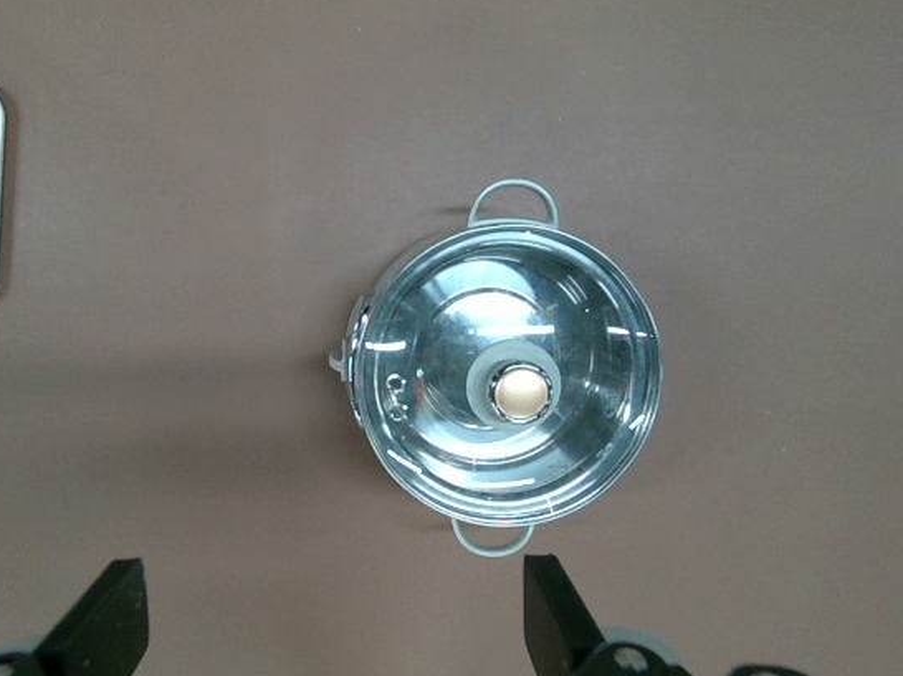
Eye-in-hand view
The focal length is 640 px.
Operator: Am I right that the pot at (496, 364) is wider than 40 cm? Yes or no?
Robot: No
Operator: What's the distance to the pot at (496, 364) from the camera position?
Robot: Estimated at 45.8 cm.
